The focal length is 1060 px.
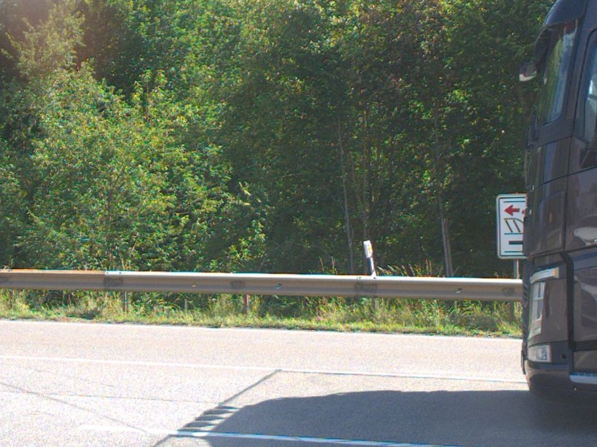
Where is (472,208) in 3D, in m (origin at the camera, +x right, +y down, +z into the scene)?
(3.75, -0.32, 23.18)

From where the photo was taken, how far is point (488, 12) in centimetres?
1866

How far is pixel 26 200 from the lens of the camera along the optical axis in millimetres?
25003

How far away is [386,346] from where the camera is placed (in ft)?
43.5

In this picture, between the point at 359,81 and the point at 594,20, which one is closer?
the point at 594,20

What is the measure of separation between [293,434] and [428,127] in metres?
13.4

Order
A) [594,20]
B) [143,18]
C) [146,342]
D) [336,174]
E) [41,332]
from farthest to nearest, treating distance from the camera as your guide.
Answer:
[143,18] > [336,174] > [41,332] > [146,342] > [594,20]

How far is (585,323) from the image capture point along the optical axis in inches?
310

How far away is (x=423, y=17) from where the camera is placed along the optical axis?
19.0 m

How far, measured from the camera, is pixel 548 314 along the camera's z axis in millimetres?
8093

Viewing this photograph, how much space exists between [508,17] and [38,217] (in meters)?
10.3

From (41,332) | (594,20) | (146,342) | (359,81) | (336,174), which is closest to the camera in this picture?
(594,20)

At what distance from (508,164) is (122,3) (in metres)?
15.3

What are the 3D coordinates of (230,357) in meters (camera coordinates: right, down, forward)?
(-0.79, 1.47, 12.12)

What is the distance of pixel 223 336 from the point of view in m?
14.2

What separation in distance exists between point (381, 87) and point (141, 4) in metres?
17.8

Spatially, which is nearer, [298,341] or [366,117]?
[298,341]

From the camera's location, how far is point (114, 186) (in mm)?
24361

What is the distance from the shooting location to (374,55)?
2031 centimetres

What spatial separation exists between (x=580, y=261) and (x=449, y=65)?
12.8m

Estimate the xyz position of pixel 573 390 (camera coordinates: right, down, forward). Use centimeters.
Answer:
(200, 116, 787)

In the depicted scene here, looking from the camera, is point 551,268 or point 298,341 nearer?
point 551,268

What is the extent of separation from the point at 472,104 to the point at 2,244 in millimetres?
11735
